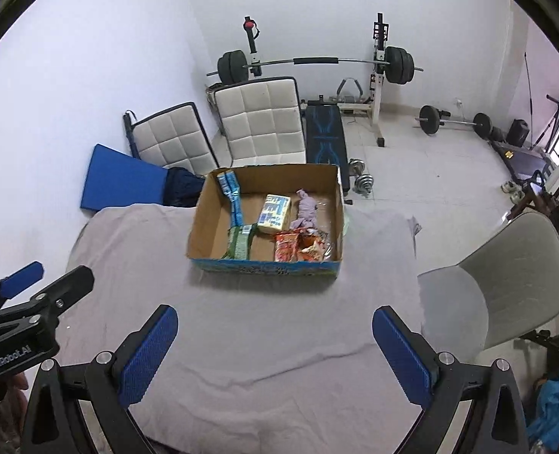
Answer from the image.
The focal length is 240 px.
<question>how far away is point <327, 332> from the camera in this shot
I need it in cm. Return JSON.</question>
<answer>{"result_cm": 45.4}</answer>
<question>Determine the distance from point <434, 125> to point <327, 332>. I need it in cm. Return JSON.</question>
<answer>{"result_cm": 207.6}</answer>
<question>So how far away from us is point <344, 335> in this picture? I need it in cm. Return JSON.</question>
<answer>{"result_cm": 44.5}</answer>
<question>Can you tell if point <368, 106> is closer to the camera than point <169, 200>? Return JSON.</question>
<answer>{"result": false}</answer>
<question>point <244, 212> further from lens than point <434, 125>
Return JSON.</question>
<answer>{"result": false}</answer>
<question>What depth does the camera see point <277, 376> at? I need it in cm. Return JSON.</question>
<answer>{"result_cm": 41.5}</answer>
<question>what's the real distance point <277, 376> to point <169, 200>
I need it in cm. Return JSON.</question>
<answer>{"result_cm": 94.2}</answer>
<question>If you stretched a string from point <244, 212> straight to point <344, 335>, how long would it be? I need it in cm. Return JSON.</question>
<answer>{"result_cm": 39.9}</answer>
